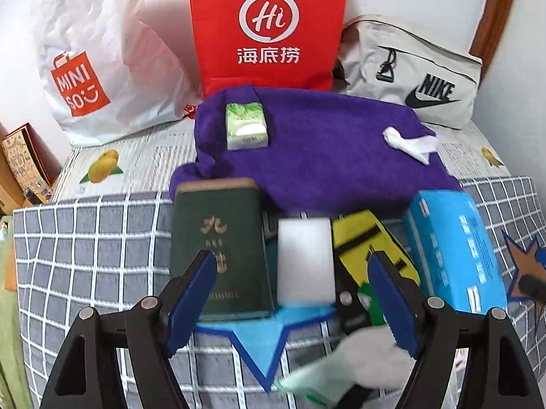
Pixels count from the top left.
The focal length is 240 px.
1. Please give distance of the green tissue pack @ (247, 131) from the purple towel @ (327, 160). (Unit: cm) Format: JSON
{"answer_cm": 11.3}
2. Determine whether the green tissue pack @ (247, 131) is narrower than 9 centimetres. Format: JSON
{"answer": true}
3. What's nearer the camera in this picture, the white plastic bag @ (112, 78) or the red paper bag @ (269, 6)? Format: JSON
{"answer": "white plastic bag"}
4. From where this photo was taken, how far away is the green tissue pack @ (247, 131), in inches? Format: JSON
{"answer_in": 11.8}
